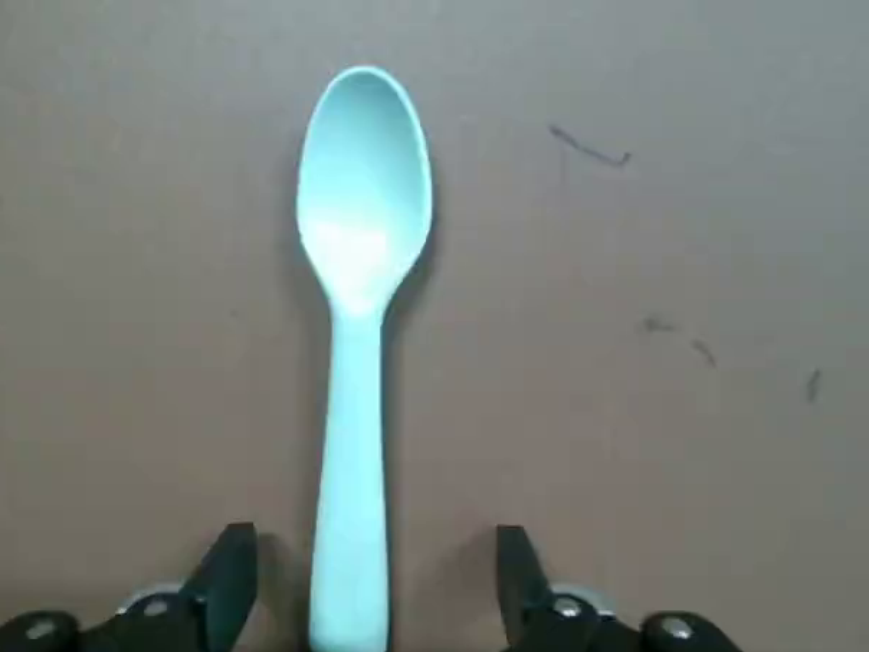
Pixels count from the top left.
**Question:** Should the gripper go up or down in the onboard camera view so it's aimed squarely at the spoon?
(1) down
(2) up
**Answer:** 2

**Question:** From where this photo was taken, how far away is the spoon?
(1) 0.213 m
(2) 0.134 m
**Answer:** 2

**Question:** Please report the left/right offset of the spoon from the gripper.
**Answer:** left: 0.002 m

